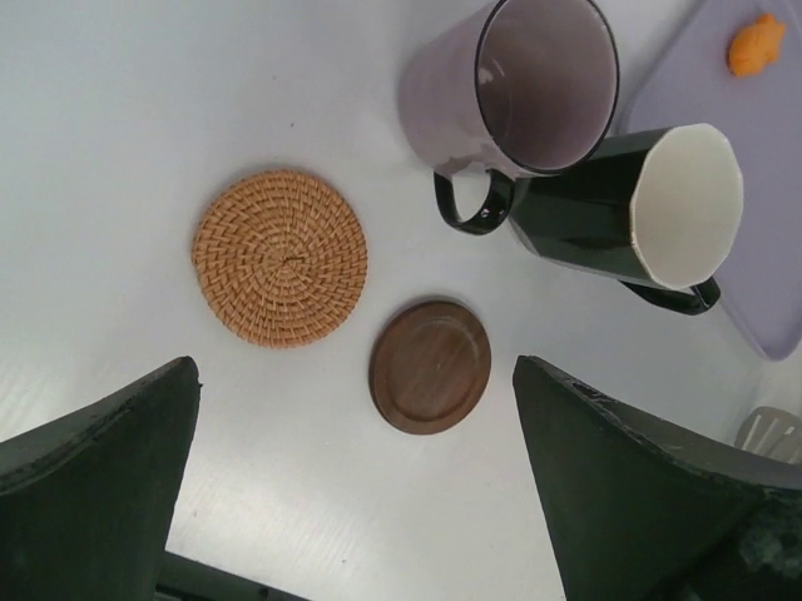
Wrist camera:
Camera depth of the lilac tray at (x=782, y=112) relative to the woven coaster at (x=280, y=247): farther.
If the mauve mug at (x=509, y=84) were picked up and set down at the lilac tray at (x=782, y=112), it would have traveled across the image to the right.
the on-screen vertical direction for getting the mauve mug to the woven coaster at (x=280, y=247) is down
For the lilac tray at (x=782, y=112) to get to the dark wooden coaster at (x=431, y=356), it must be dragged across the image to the left.
